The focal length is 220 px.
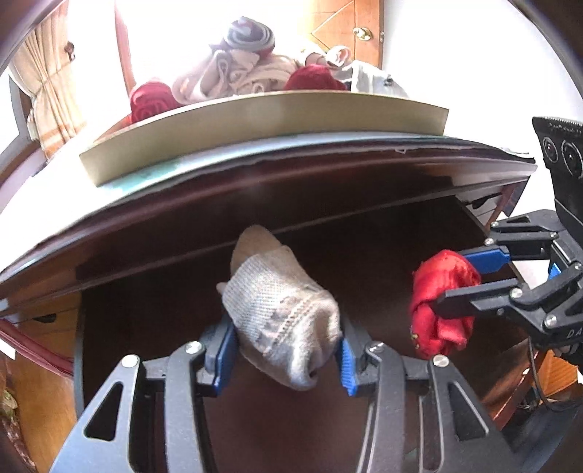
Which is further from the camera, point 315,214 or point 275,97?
point 315,214

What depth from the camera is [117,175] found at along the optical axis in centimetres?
11.9

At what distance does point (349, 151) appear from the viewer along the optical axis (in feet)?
0.409

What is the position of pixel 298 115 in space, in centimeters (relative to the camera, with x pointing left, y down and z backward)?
(-0.9, -8.8, -12.9)

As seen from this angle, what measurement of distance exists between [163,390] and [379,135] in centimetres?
19.7

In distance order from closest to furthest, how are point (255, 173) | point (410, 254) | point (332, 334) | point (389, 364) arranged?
point (389, 364) → point (332, 334) → point (255, 173) → point (410, 254)

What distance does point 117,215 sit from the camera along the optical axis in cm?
9.7

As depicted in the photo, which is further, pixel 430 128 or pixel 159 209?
pixel 430 128

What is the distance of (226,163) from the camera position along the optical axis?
0.365 feet

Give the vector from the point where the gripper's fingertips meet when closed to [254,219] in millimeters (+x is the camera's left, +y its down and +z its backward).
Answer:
(19, -53, -11)

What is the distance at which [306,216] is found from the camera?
0.158m

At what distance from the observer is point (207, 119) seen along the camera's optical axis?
116 millimetres

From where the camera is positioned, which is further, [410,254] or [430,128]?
[410,254]

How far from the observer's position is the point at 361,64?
0.543 feet

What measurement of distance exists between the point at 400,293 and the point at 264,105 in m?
0.245

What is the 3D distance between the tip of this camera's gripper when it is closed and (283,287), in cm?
3.9

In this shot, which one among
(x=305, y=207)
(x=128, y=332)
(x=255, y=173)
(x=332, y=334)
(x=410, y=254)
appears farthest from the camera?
(x=410, y=254)

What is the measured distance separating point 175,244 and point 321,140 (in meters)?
0.114

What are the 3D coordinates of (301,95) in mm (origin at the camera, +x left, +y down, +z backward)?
(-11, -99, -118)

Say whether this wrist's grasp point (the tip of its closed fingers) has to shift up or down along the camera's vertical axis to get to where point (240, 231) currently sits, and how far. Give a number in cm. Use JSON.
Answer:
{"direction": "up", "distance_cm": 4.6}

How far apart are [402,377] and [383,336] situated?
0.546 feet

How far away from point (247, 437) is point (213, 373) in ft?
0.492

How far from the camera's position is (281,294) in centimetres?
9.3

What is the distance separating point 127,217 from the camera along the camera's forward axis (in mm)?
99

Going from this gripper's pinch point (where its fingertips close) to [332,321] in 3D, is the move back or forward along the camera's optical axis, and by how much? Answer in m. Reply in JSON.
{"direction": "back", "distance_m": 0.038}

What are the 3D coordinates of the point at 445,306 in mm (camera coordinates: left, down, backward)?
(-86, 31, -94)

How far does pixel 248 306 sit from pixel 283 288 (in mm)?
18
